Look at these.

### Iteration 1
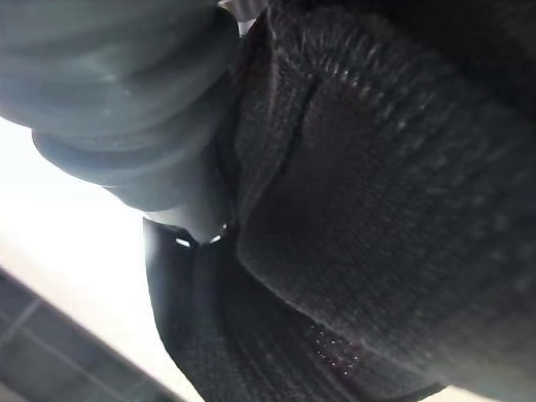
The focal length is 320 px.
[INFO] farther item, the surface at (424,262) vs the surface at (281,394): the surface at (281,394)
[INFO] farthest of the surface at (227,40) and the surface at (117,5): the surface at (227,40)

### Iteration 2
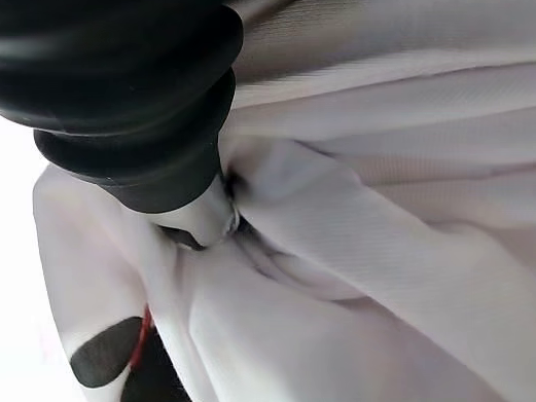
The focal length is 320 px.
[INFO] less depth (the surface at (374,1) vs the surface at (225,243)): the surface at (374,1)
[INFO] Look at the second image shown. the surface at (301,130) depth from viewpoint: 7.5 cm
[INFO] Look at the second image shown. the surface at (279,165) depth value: 7.8 cm
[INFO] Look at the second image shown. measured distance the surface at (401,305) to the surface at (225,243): 4.7 cm
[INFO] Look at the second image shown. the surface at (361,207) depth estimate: 7.2 cm
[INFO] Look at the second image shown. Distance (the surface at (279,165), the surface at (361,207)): 2.1 cm
